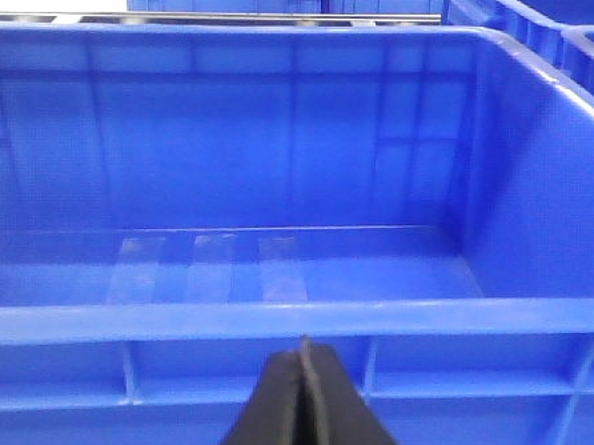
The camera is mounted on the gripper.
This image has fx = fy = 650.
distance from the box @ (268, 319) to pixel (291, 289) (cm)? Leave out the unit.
28
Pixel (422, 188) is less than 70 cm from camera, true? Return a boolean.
true
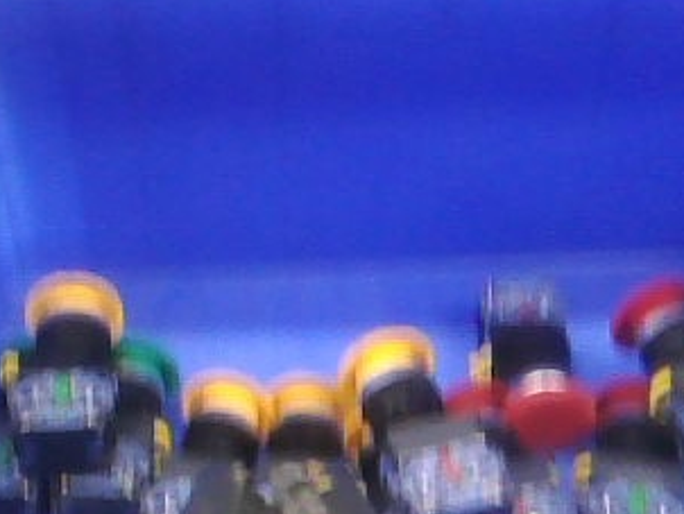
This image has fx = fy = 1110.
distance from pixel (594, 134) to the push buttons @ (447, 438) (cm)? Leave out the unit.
20
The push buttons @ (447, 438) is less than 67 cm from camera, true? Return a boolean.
true
